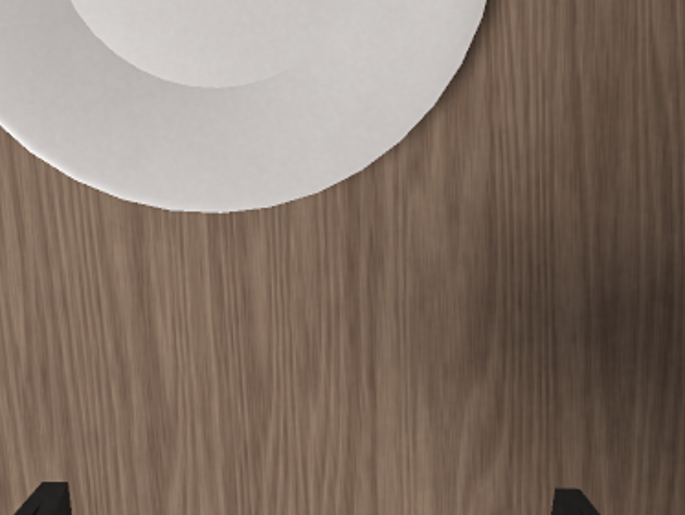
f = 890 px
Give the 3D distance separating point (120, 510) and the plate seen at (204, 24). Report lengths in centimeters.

15 cm.

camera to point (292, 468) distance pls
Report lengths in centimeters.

27 cm.

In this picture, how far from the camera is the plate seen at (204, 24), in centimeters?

25 cm.

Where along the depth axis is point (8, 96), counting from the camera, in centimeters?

24 cm.

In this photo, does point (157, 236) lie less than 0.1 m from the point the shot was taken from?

No.

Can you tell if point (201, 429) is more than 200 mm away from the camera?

Yes.

